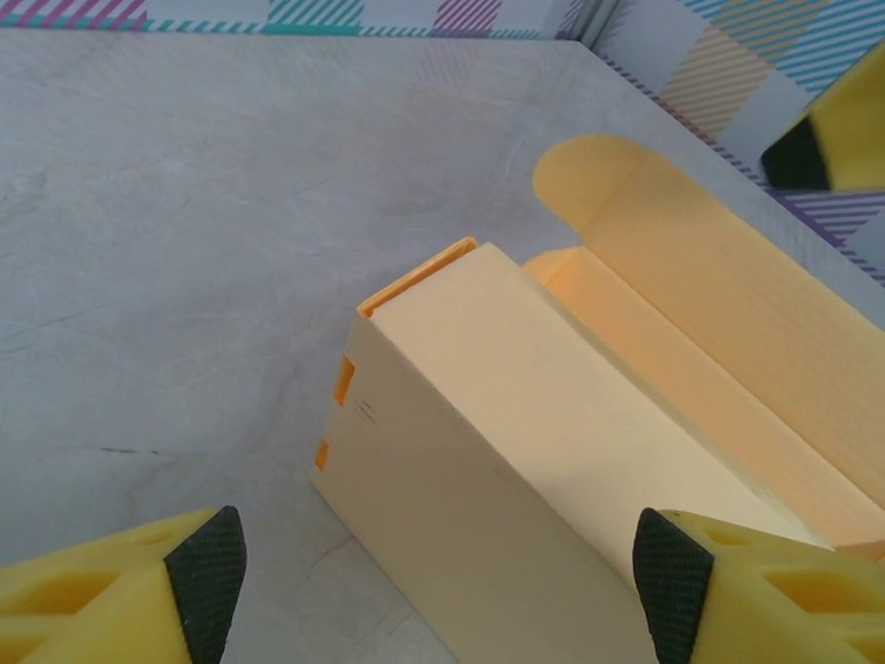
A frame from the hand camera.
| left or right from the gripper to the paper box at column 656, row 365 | Right |
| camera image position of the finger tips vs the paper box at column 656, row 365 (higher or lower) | Lower |
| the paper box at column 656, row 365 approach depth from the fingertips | 9.4 centimeters |
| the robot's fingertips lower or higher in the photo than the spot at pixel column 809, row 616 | Higher |
